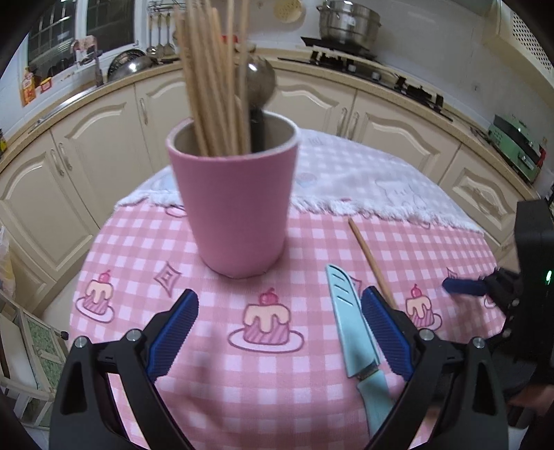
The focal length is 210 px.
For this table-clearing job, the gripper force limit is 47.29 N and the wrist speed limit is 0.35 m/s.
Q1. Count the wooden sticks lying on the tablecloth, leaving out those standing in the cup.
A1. There is one wooden stick lying on the tablecloth.

Q2. Depth estimate for the spot at pixel (273, 353), please.
A2. 136 mm.

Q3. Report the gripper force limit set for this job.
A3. The gripper force limit is 47.29 N.

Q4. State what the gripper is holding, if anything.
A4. Nothing

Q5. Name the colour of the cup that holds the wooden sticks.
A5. Pink

